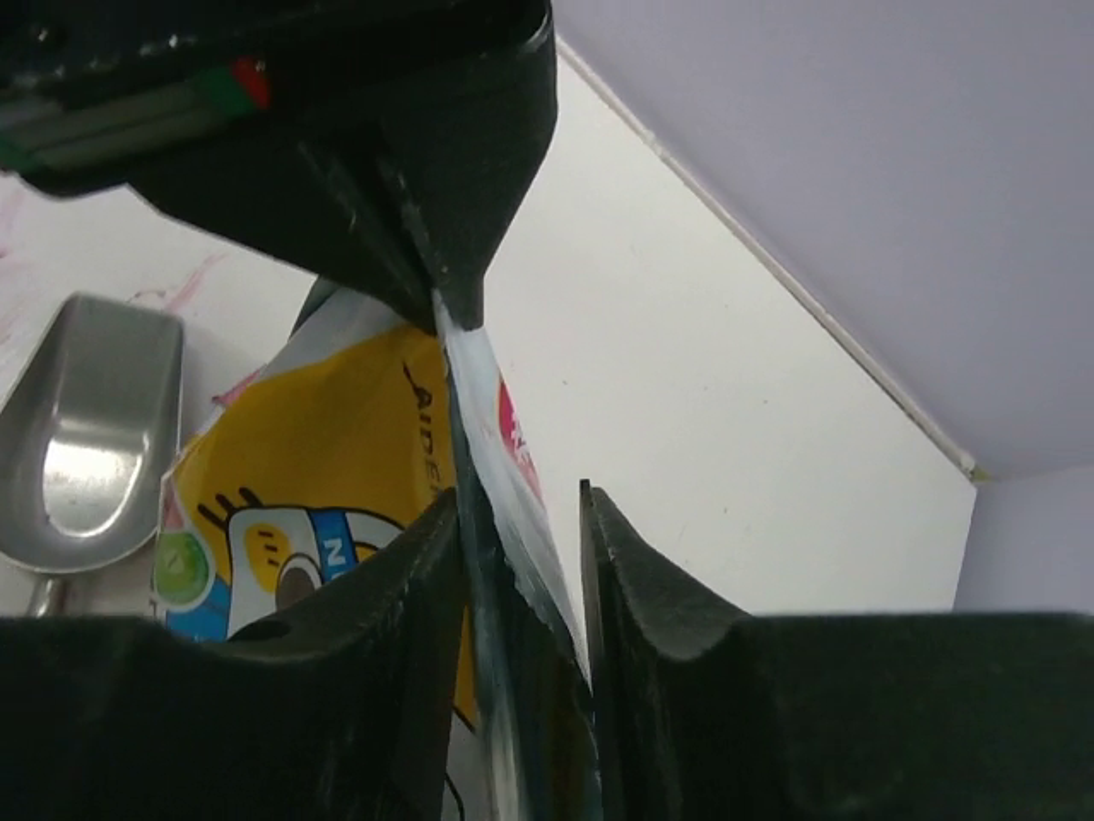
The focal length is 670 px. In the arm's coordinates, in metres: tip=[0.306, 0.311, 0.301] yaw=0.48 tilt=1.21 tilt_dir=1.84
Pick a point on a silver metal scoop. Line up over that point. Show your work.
Silver metal scoop: at (89, 418)
Spot straight below the gripper: (524, 502)
Error right in the image ≈ -0.115 m
Error up in the image ≈ 0.073 m
Image right, in the arm's axes = (cos(yaw), sin(yaw)) = (cos(0.48), sin(0.48)) = (0.887, 0.462)
Image up, in the arm's axes = (-sin(yaw), cos(yaw)) = (-0.462, 0.887)
Move = error right * image right + error up * image up = -0.115 * (0.887, 0.462) + 0.073 * (-0.462, 0.887) = (-0.136, 0.012) m
Target = tip + move = (0.306, 0.311) + (-0.136, 0.012) = (0.170, 0.323) m
Distance to move = sqrt((-0.136)^2 + 0.012^2) = 0.137 m
Lined up already (within 0.02 m)? 0.137 >= 0.02, so no
